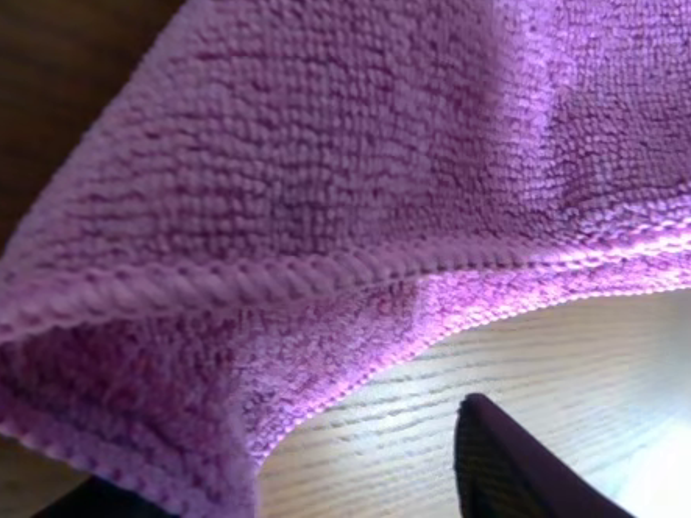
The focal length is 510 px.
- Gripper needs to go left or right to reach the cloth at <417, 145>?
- Right
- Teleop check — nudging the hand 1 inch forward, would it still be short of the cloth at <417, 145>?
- Nope
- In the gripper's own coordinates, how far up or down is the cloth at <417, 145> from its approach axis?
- Up by 1.9 inches
